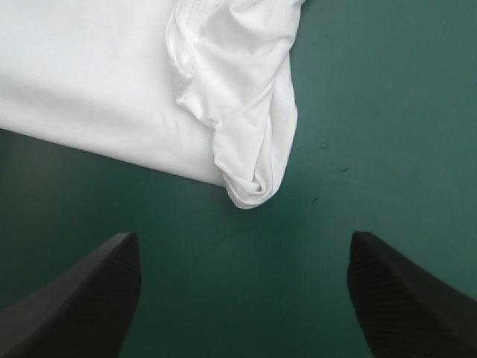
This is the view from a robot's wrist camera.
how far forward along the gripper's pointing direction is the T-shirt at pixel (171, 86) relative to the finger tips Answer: 18 cm
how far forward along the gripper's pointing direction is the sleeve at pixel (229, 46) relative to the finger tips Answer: 18 cm
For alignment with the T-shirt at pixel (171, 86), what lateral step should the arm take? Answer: 5 cm left
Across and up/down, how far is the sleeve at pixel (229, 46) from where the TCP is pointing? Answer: 1 cm left, 6 cm up
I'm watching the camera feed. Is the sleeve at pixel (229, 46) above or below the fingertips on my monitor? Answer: Above
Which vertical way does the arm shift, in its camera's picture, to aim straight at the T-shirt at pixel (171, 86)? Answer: Up
